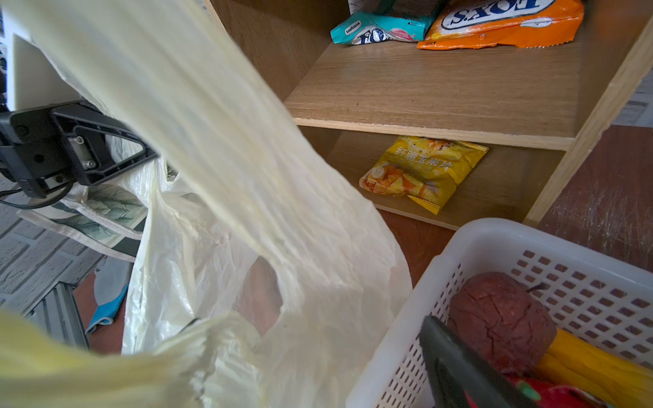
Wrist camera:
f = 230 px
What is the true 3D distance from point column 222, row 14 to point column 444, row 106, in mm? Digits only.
243
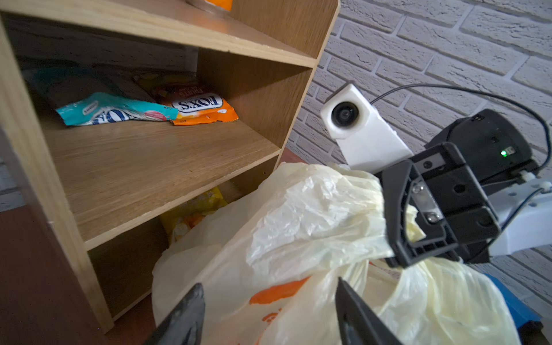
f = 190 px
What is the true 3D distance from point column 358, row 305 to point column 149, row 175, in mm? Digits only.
235
